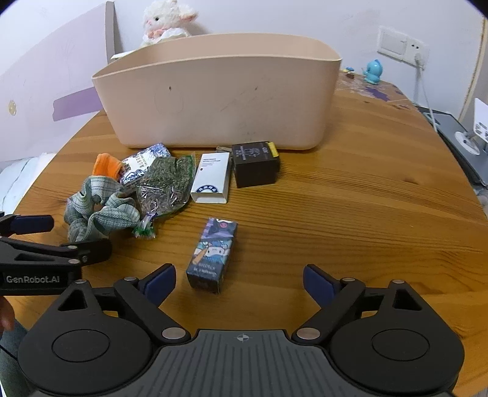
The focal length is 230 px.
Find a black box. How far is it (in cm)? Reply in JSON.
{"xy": [256, 160], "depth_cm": 20.7}
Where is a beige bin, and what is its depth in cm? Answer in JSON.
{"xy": [206, 90], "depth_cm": 19.3}
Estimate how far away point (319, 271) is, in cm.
11.9
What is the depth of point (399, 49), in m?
0.41
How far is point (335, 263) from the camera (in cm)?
17.5
